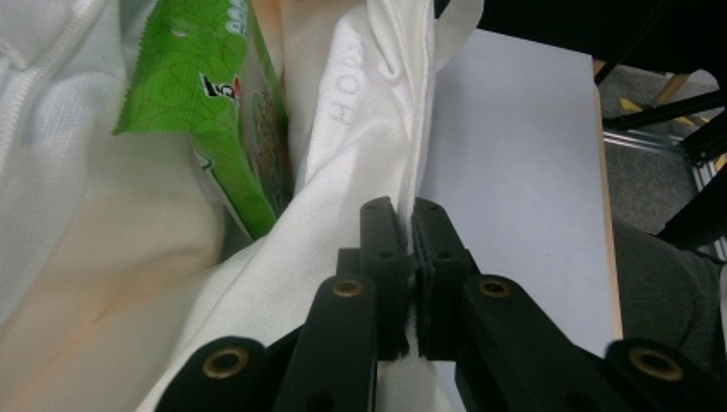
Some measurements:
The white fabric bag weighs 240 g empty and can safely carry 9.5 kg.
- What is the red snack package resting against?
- The snack package is green, not red, and it's resting against white fabric.
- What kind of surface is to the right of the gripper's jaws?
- A flat, pale tabletop
- The surface at x=443, y=241 and the surface at x=630, y=321: distance? Reply in plain English.
- approx 340 millimetres
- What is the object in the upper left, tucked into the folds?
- A green snack packet
- Camera distance of the surface at x=630, y=321? Reply in plain English.
- Estimated at 329 millimetres.
- How much extra distance from the camera does the green packet at x=215, y=95 have compared with the surface at x=443, y=241? Reply in plain English.
- The green packet at x=215, y=95 is 55 millimetres farther back.
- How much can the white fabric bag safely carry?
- The white fabric bag can safely carry 9.5 kg.
